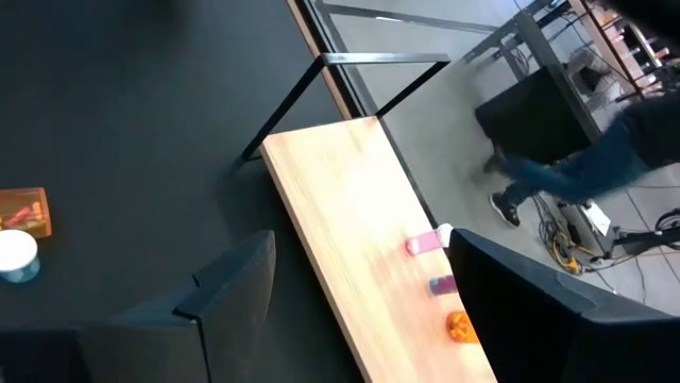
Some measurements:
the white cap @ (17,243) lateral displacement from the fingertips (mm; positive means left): 219
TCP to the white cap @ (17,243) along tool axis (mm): 99
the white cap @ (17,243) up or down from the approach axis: down
